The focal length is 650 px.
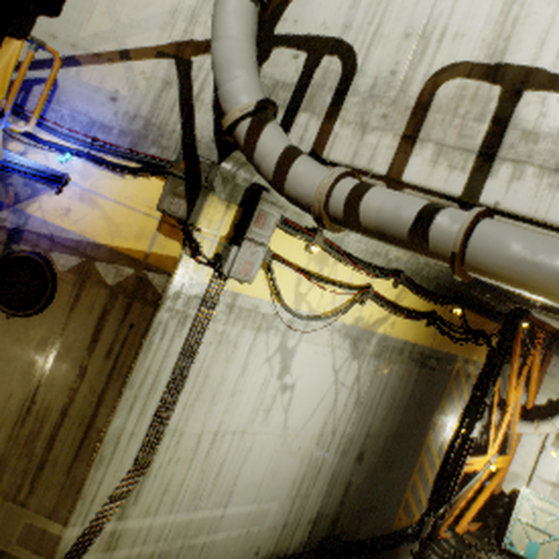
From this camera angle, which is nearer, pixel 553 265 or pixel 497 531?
pixel 553 265

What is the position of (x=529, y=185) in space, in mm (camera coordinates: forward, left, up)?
(5648, -2215, 845)

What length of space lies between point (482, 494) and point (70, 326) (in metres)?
17.3

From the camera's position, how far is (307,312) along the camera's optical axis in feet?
34.7

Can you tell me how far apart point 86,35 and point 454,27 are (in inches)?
182

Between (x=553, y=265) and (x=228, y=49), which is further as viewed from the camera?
(x=228, y=49)

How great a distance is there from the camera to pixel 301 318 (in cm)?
1027

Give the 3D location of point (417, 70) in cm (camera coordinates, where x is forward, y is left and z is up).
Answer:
(653, -144, 219)

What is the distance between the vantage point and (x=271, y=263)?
9.26 m

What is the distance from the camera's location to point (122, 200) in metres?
8.15

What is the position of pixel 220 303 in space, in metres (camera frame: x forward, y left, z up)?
(8.97, 0.80, -0.29)

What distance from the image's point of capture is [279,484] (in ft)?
38.4

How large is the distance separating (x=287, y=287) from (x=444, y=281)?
5285 mm

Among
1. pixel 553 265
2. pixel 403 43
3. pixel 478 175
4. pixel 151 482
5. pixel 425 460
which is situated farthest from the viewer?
pixel 425 460

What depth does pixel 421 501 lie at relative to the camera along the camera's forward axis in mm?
17215

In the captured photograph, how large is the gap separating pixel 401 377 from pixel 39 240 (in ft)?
27.6

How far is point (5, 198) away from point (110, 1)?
2849 millimetres

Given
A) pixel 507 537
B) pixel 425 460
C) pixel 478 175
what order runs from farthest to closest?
1. pixel 507 537
2. pixel 425 460
3. pixel 478 175

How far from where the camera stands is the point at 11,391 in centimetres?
831

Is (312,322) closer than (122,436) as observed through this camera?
No

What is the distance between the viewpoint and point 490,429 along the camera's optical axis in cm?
1982

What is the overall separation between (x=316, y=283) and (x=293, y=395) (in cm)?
208

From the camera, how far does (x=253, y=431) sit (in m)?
10.6
